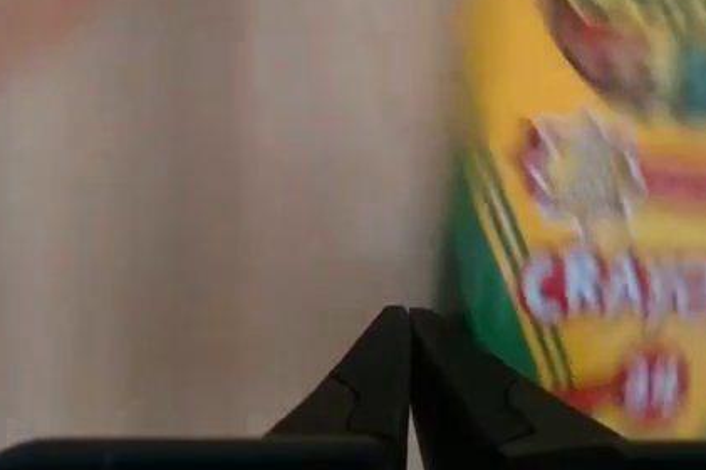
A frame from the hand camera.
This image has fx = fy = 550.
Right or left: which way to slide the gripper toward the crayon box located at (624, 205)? Right, no doubt.
